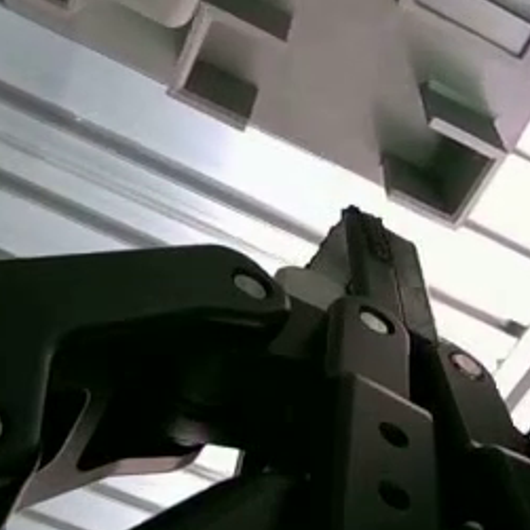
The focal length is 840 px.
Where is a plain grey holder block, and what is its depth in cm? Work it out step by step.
Position in the image: (444, 182)
Opposite edges: (416, 203), (471, 109)
Apparent span = √((471 - 416)² + (203 - 109)²) = 109 px
Real span ≈ 4.4 cm
Depth = focal length · real span / apparent span = 840 · 4.4 / 109 = 33.9 cm
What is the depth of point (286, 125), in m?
0.352
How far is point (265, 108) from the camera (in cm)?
34.8
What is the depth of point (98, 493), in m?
0.479
